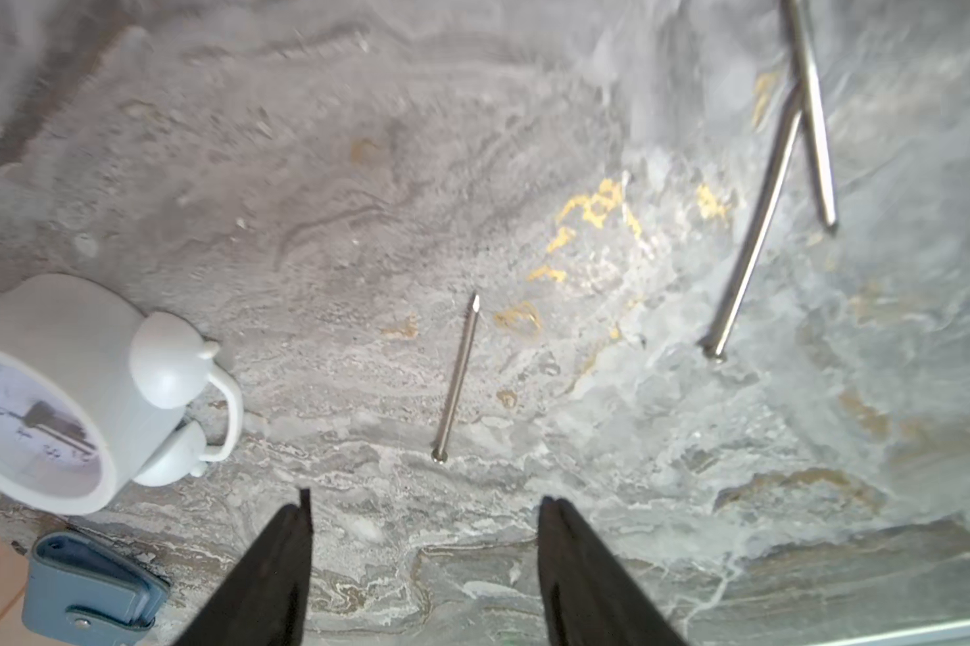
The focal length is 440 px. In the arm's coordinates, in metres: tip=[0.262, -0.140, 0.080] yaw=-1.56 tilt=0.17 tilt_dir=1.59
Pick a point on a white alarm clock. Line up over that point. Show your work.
White alarm clock: at (56, 386)
Spot straight below the gripper: (460, 321)
Error right in the picture: about -0.131 m
Error up in the picture: about -0.013 m
Picture right, in the arm's axes = (cos(yaw), sin(yaw)) = (cos(-1.56), sin(-1.56)) = (0.011, -1.000)
Picture up, in the arm's axes = (-sin(yaw), cos(yaw)) = (1.000, 0.011)
Move = error right * picture right + error up * picture up = -0.131 * (0.011, -1.000) + (-0.013) * (1.000, 0.011) = (-0.014, 0.131) m
New position = tip + move = (0.262, -0.140) + (-0.014, 0.131) = (0.248, -0.009) m
Length of the move = sqrt((-0.014)^2 + 0.131^2) = 0.132 m
Lined up before the move (within 0.02 m)? 0.132 >= 0.02, so no
